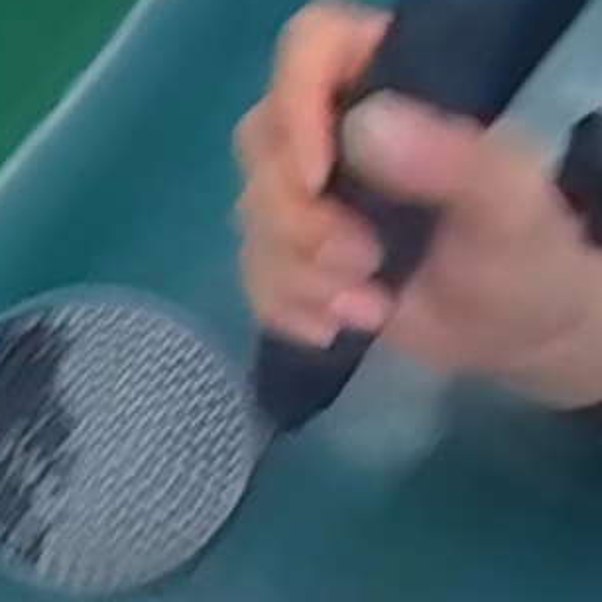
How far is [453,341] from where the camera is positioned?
40.1 centimetres

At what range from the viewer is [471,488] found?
545mm

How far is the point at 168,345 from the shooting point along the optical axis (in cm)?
49.0

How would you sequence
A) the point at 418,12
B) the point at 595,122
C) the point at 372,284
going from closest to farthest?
the point at 418,12 < the point at 372,284 < the point at 595,122

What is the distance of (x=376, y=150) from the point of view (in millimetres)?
325

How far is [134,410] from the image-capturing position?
0.478 meters

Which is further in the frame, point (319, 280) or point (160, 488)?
point (160, 488)

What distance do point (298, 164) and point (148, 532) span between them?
0.167m

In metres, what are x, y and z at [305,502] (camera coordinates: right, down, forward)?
(0.002, 0.087, 0.567)

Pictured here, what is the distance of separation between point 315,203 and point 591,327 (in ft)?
0.331

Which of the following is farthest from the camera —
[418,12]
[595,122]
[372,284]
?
[595,122]

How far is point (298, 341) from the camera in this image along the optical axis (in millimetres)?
385

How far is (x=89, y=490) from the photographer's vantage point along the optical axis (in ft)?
1.504

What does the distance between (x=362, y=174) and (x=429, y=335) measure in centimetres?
8.5

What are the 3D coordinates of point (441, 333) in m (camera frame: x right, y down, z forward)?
(0.041, 0.010, 0.397)

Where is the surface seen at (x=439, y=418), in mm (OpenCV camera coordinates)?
(53, 45, 508)

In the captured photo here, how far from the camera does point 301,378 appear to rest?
401 mm

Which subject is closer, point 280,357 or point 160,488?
point 280,357

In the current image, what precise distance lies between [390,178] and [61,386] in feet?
0.633

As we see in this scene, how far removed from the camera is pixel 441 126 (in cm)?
32.8

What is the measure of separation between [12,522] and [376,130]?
0.684 feet

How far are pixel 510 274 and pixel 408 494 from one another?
20.7 cm

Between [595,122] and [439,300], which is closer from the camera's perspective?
[439,300]
